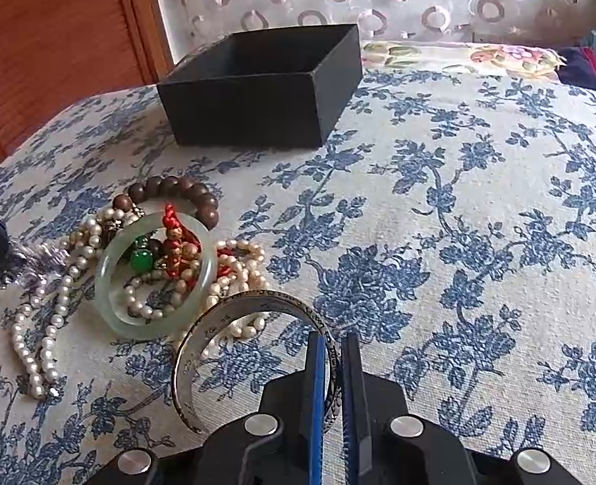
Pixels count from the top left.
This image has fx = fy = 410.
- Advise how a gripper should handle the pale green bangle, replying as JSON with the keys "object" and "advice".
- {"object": "pale green bangle", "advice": "Grip it gently by the rim, lift it slowly clear of the beads, and avoid knocking or dropping it because it may be brittle."}
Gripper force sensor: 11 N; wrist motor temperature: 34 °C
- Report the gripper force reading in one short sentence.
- The gripper force reading is 11 N.
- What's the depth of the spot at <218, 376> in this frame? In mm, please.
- ~163 mm
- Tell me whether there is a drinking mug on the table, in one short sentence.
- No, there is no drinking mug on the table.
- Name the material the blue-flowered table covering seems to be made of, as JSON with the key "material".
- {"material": "woven fabric"}
